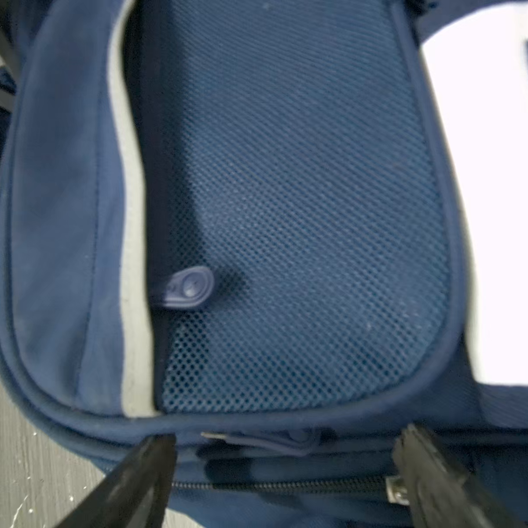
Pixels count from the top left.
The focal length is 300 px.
In my own camera frame, to point at the student bag near (298, 206) I have to go up.
The approach depth from the fingertips to the student bag near (298, 206) is about 0.032 meters.
